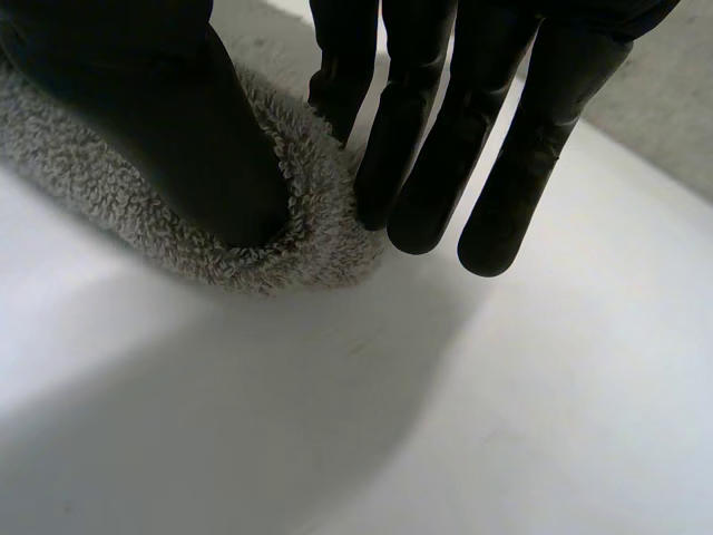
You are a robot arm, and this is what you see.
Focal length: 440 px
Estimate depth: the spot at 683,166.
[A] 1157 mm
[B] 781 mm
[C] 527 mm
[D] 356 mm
[C]
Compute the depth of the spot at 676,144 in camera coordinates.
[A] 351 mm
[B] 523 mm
[B]
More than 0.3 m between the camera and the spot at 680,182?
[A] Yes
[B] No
[A]
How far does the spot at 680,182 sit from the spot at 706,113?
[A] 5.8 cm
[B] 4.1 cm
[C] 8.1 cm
[C]
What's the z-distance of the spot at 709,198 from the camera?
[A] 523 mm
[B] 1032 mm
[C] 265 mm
[A]
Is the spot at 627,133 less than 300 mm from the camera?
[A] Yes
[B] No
[B]
